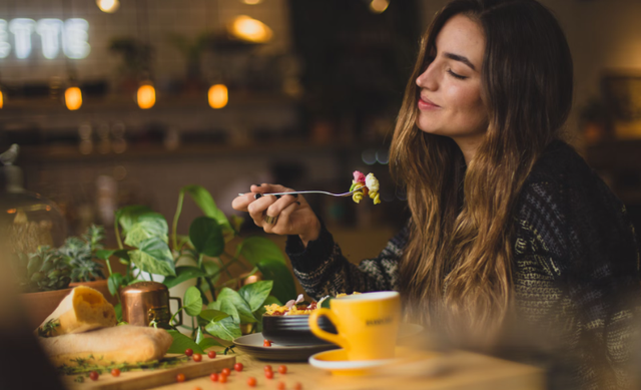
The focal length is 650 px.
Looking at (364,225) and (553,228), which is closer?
(553,228)

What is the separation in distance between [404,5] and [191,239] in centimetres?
445

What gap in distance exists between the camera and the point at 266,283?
1.08 metres

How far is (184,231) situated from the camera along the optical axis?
4.76 m

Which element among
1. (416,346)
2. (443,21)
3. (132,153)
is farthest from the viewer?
(132,153)

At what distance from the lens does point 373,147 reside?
5.08 metres

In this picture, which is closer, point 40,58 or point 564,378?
point 564,378

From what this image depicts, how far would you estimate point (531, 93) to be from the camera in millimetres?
1313

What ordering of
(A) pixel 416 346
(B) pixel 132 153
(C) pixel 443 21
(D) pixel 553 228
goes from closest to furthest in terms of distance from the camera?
(A) pixel 416 346
(D) pixel 553 228
(C) pixel 443 21
(B) pixel 132 153

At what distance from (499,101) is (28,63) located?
4232mm

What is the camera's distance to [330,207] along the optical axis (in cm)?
486

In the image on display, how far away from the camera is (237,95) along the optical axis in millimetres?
4781

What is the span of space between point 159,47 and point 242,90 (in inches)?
28.7

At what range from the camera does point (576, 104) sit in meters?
5.48

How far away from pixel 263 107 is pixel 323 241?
388 cm

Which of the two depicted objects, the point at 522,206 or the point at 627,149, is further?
the point at 627,149

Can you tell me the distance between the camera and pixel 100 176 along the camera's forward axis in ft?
15.4

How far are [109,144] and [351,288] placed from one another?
3617 mm

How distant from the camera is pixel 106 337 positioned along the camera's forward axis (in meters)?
0.74

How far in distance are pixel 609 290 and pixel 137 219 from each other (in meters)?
0.88

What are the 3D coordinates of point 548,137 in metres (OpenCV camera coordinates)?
(0.45, -0.11, 1.30)

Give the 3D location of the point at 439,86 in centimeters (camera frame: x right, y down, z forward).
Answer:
(25, -23, 136)

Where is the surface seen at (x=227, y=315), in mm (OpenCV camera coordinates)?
(-148, 192, 1041)
